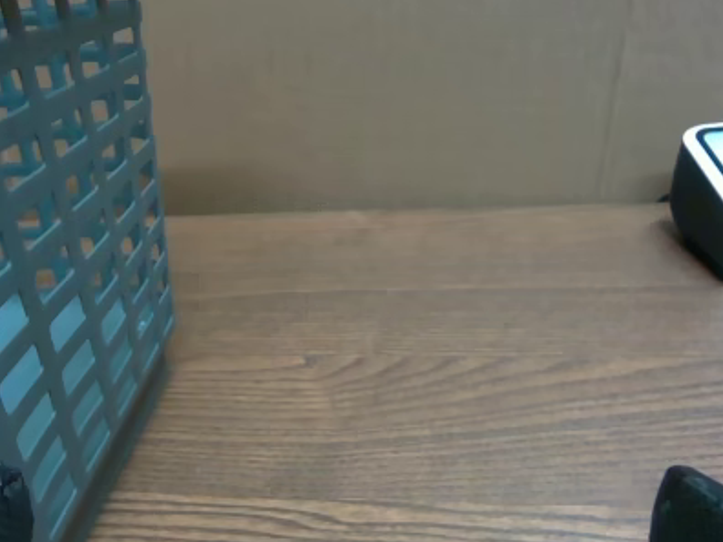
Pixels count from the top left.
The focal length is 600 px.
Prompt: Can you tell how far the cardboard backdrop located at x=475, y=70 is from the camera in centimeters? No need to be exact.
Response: 57

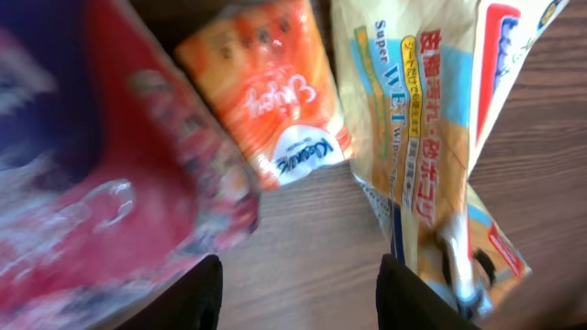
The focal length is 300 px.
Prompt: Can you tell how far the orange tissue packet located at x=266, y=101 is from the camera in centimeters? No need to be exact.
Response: 12

